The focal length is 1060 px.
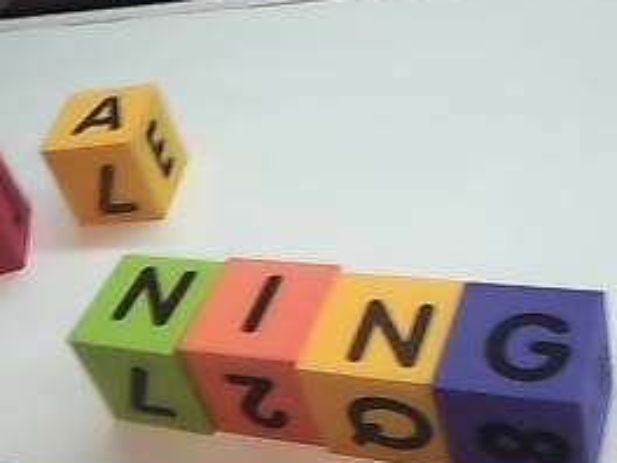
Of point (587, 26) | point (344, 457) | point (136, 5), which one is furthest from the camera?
point (136, 5)

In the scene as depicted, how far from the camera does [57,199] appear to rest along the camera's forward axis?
0.60 m

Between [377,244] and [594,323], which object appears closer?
[594,323]

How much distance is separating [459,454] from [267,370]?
7.7 cm

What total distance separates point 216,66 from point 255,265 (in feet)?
0.85

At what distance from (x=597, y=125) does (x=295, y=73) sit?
18.8 cm

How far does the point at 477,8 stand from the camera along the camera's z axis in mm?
635

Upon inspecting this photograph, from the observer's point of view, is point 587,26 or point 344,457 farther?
point 587,26

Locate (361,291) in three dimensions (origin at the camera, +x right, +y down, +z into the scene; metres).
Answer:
(0.020, 0.023, 0.406)

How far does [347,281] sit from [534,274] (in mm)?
95

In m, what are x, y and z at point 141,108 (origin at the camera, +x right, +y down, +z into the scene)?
(-0.085, -0.062, 0.548)

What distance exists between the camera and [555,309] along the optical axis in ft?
1.22

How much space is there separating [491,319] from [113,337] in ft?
0.49

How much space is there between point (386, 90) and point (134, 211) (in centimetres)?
15.5

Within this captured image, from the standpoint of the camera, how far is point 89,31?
74.2 cm

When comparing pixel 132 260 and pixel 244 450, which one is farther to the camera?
pixel 132 260

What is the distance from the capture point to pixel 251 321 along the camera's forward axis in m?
0.41

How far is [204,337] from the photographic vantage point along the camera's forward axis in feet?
1.34

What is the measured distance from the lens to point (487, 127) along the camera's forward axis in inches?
21.58

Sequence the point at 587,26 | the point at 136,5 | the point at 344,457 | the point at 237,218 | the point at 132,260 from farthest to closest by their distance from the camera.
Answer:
the point at 136,5, the point at 587,26, the point at 237,218, the point at 132,260, the point at 344,457

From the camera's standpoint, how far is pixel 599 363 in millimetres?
369

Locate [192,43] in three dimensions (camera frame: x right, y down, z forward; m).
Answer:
(-0.075, -0.121, 0.694)

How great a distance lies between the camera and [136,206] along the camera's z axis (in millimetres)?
556
